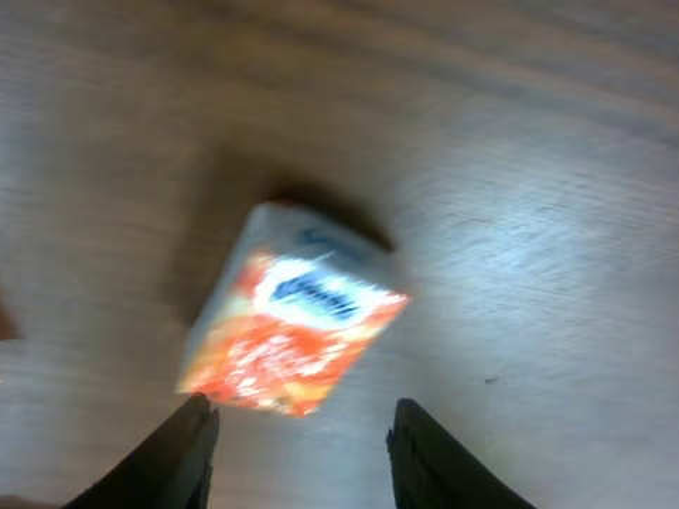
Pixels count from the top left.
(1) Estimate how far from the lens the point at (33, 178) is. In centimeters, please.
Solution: 13.4 centimeters.
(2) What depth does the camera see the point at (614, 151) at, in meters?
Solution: 0.141 meters.
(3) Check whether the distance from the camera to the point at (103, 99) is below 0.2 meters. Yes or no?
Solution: Yes.
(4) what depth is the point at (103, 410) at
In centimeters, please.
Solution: 21.2 centimeters.
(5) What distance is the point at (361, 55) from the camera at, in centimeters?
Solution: 11.9 centimeters.
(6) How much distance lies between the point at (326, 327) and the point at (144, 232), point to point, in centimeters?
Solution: 6.9 centimeters.
